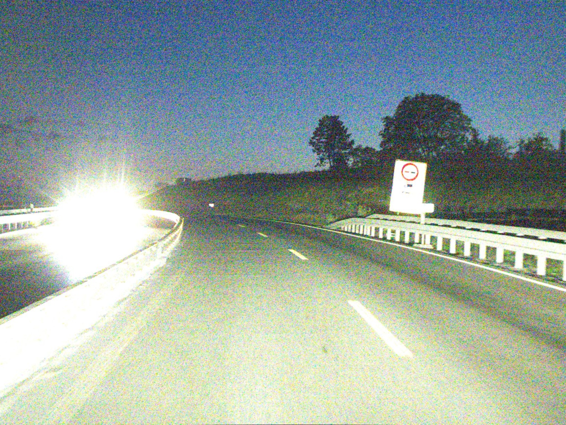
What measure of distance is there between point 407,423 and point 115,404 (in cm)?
220

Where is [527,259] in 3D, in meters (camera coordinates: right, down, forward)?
(5.48, 1.05, 27.12)

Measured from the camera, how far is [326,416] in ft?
28.0

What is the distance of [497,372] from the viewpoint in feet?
35.4

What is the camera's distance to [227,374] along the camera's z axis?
10420 mm

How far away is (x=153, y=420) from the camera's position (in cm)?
831

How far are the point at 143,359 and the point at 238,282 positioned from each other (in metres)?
9.85

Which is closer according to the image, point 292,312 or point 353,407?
point 353,407

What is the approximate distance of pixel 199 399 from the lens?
30.0 ft

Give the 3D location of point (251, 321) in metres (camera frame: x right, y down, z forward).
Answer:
(-0.39, 1.33, 14.88)

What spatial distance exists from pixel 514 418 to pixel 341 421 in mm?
1209

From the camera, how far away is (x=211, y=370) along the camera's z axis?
10.7 meters

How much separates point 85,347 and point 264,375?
2.65 metres

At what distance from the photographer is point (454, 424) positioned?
8.21 m

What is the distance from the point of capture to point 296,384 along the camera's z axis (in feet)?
32.7

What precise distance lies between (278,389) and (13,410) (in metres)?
2.21

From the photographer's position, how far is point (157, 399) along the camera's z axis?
9.26m

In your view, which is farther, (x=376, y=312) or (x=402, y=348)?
(x=376, y=312)

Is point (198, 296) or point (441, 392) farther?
point (198, 296)

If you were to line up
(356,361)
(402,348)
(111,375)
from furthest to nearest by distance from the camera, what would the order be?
1. (402,348)
2. (356,361)
3. (111,375)

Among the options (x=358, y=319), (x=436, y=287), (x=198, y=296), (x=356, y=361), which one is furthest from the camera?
(x=436, y=287)

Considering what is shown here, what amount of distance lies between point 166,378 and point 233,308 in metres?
6.29

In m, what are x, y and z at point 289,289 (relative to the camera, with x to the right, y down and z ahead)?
(0.11, 1.26, 20.03)
